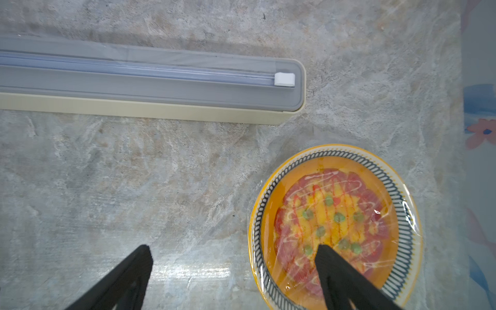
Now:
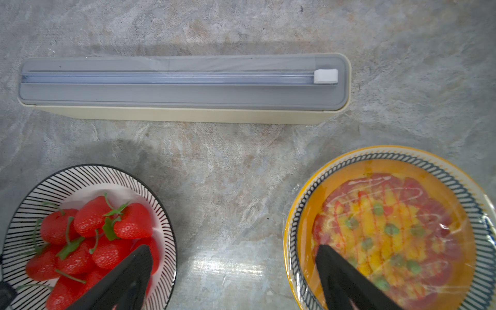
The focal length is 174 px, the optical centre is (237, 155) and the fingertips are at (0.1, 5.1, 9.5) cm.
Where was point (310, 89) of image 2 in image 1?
[271, 90]
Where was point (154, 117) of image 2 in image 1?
[110, 111]
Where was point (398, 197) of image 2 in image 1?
[344, 189]
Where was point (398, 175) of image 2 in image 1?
[343, 170]
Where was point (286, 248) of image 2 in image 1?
[250, 242]
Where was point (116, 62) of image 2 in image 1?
[62, 45]
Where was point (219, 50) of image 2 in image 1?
[184, 46]
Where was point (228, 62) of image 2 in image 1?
[193, 58]
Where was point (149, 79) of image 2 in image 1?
[104, 68]
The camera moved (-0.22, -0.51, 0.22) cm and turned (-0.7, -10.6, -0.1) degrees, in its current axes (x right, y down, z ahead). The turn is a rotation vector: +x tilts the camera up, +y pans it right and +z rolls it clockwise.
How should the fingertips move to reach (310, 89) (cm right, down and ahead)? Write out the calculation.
Match in image 1: (271, 90)
Lens distortion: small
Corrected for the turn = (271, 90) rotated by (0.7, 10.6, 0.1) degrees = (306, 84)
Parallax in y = 84 - 89 = -5 px, too small to triangulate
Depth by eye ≈ 16.8 cm
Right of the camera ≈ 7.0 cm
Down from the camera ≈ -5.9 cm
From the fingertips = (right, down, depth) - fingertips = (7.0, -5.9, 16.8) - (0.1, 5.1, 9.5) = (6.9, -11.0, 7.3) cm
Between the fingers? no
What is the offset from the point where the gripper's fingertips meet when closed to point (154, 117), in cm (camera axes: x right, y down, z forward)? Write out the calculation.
Match in image 1: (110, 111)
Lens distortion: small
Corrected for the turn = (110, 111) rotated by (0.7, 10.6, 0.1) degrees = (154, 113)
Parallax in y = 113 - 117 = -4 px, too small to triangulate
Depth by eye ≈ 22.2 cm
Right of the camera ≈ -10.5 cm
Down from the camera ≈ -4.5 cm
From the fingertips = (right, down, depth) - fingertips = (-10.5, -4.5, 22.2) - (0.1, 5.1, 9.5) = (-10.6, -9.6, 12.7) cm
Between the fingers? no
